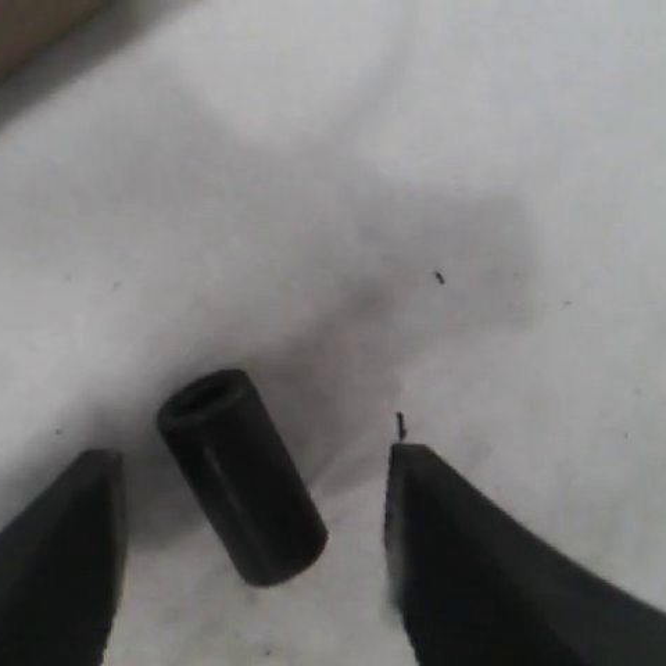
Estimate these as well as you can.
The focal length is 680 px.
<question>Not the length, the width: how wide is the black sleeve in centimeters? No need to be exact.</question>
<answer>2</answer>
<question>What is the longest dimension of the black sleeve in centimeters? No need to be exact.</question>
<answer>4</answer>
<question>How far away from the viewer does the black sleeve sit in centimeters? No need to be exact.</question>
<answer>12</answer>
